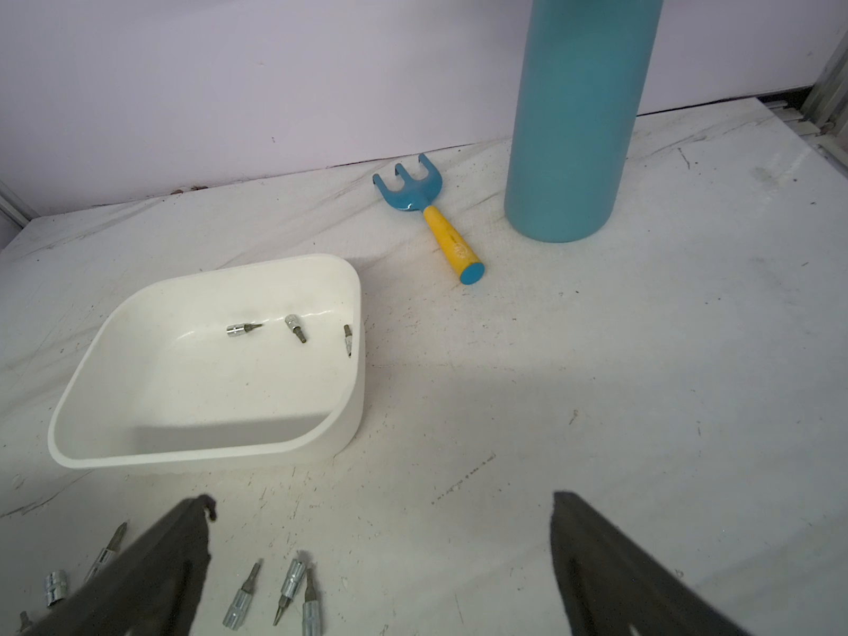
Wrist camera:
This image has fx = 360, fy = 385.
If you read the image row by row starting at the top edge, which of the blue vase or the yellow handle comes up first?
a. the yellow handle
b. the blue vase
b.

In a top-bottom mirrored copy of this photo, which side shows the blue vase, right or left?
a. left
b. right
b.

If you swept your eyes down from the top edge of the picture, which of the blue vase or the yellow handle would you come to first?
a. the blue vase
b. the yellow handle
a.

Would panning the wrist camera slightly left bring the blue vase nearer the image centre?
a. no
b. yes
a.

